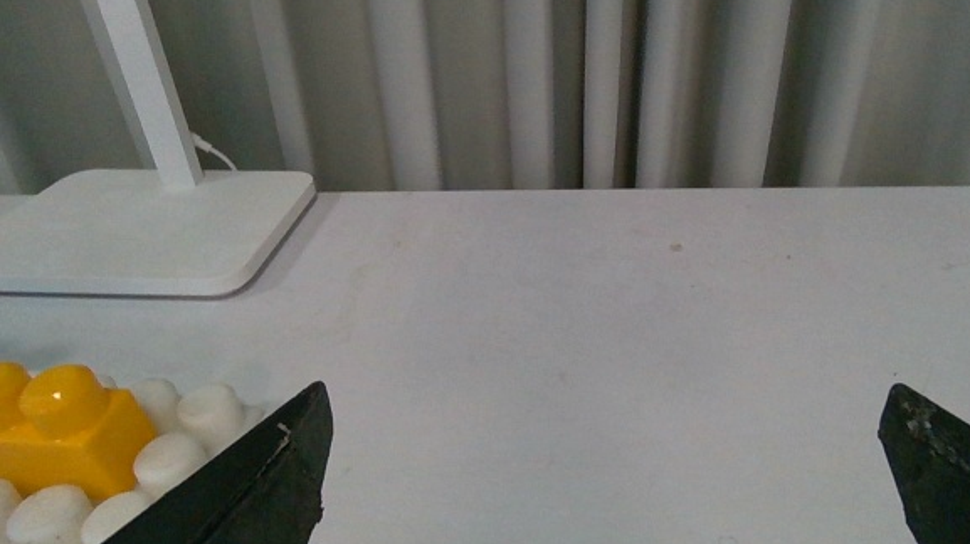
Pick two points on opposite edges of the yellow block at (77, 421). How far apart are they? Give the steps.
True size ≈ 4.8 cm
Edge pixels: (75, 483), (79, 364)
Apparent size = √((79 - 75)² + (483 - 364)²) = 119 px
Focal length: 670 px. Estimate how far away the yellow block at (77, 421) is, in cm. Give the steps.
Depth = focal length · true size / apparent size = 670 · 4.8 / 119 = 27.0 cm
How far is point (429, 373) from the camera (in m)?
0.36
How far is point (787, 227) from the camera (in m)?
0.48
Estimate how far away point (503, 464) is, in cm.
30.4
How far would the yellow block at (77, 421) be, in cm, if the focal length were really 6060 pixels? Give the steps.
Depth = focal length · true size / apparent size = 6060 · 4.8 / 119 = 244.4 cm
